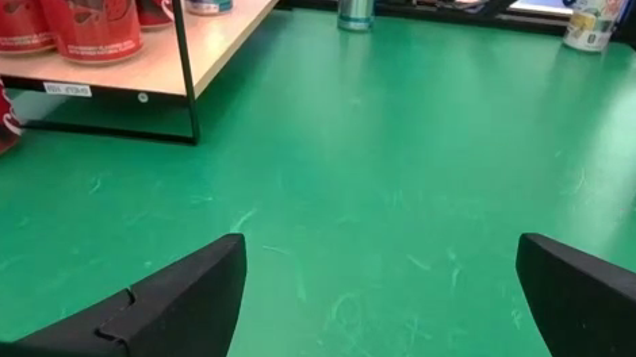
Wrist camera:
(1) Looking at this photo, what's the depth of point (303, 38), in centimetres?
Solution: 61 cm
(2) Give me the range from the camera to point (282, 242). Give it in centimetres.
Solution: 29 cm
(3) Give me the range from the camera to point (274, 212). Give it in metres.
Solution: 0.31 m
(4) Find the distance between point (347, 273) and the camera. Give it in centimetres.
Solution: 27 cm
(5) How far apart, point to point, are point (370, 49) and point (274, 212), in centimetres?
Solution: 36 cm
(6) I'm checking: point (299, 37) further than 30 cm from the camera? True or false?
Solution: true
